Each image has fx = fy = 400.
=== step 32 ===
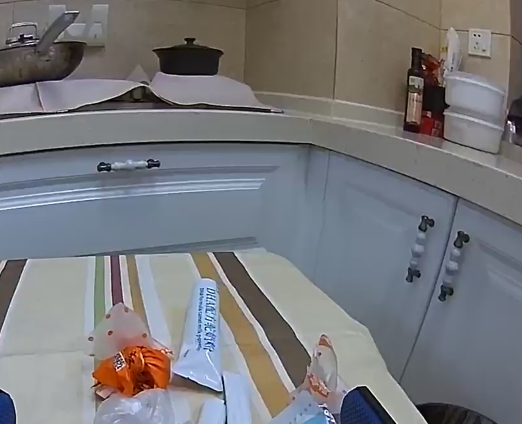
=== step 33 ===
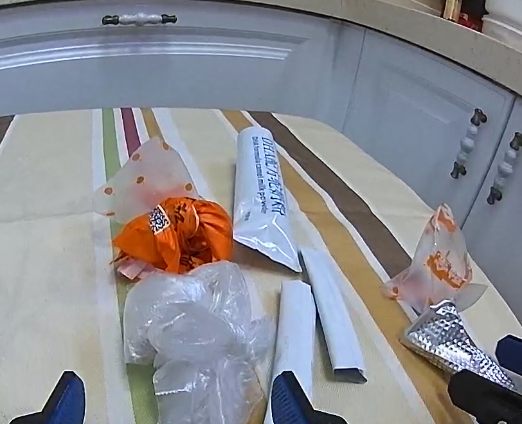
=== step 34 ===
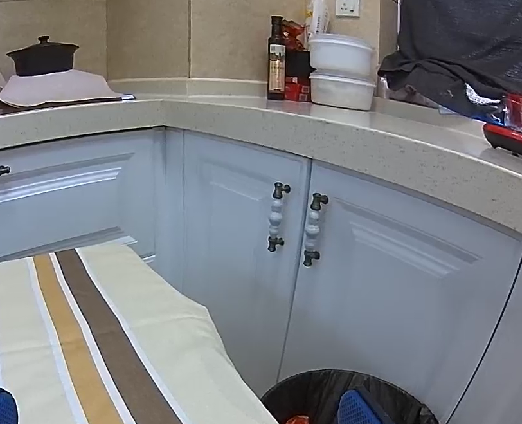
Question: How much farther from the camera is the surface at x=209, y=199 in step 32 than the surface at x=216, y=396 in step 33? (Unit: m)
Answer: 0.701

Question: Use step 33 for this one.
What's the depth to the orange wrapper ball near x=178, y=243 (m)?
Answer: 0.177

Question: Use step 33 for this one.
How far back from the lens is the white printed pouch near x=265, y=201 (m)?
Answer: 0.237

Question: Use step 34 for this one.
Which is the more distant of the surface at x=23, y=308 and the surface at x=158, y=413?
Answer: surface at x=23, y=308

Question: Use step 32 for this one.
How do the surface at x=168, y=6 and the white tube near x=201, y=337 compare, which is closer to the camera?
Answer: white tube near x=201, y=337

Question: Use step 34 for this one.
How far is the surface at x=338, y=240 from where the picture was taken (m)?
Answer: 0.605

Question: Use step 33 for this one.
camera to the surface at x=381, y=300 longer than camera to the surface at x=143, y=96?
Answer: No

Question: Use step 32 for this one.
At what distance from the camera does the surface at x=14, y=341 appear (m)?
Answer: 0.299

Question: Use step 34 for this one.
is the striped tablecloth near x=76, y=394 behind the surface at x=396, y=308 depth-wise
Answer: No

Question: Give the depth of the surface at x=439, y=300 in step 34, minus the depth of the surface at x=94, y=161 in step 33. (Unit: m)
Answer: 0.201

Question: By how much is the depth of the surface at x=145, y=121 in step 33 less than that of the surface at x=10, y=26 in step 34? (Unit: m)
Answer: 0.604

